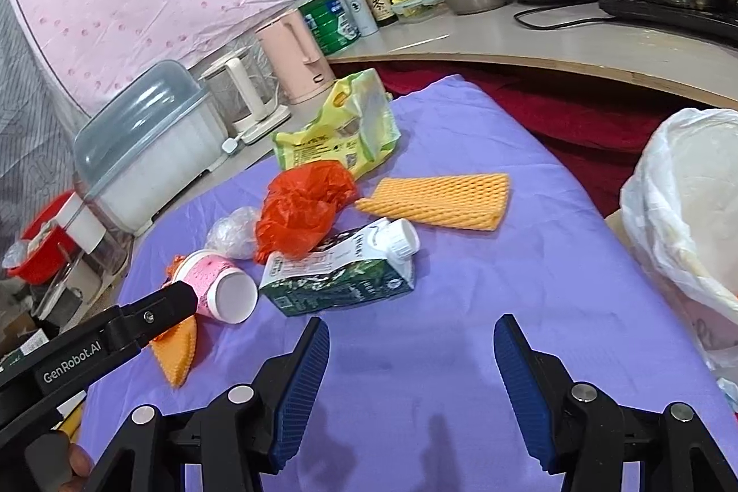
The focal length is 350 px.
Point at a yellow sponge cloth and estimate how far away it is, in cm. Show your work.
Pixel: (467, 202)
Opposite edges: (357, 202), (506, 202)
Size in the image = 506 - 357 = 149 px
Physical size: about 13.9 cm
Depth = focal length * physical size / size in the image = 350 * 13.9 / 149 = 32.7 cm
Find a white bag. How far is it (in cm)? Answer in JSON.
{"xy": [701, 220], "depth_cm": 31.2}
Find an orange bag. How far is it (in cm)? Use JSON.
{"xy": [293, 226], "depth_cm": 26.1}
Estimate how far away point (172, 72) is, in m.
0.644
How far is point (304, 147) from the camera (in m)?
0.415
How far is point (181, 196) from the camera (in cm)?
73.0
